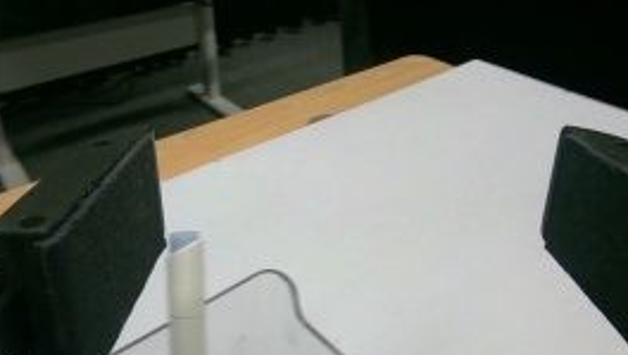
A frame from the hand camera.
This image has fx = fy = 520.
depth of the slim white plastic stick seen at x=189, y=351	17.3 centimeters
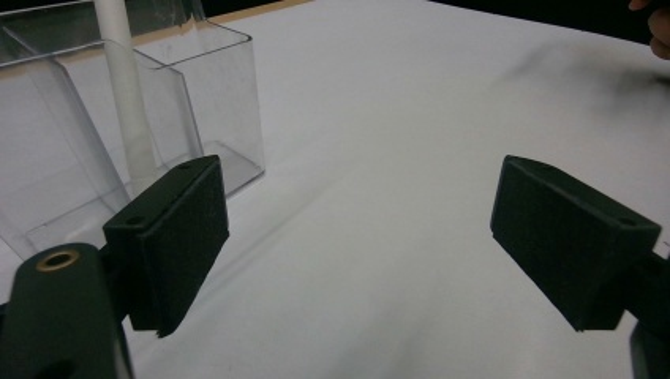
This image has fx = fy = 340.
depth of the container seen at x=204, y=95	16.4 centimeters
